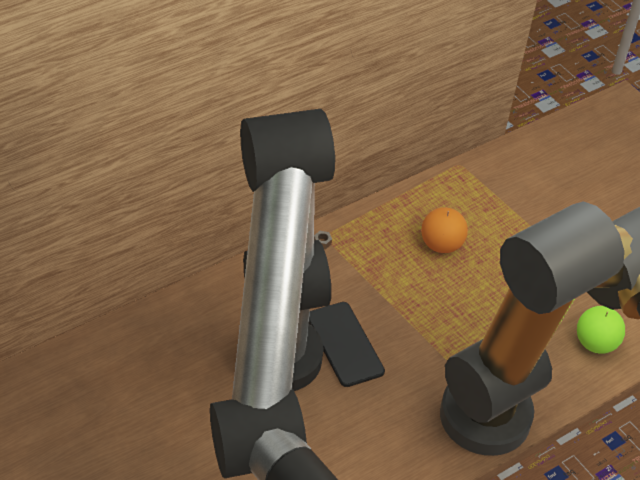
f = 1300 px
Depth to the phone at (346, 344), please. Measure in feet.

6.3 feet

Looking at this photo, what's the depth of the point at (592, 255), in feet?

5.0 feet

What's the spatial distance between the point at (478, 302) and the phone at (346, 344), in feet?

0.8 feet

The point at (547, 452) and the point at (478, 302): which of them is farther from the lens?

the point at (547, 452)

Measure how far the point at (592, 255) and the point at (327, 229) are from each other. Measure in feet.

2.2 feet

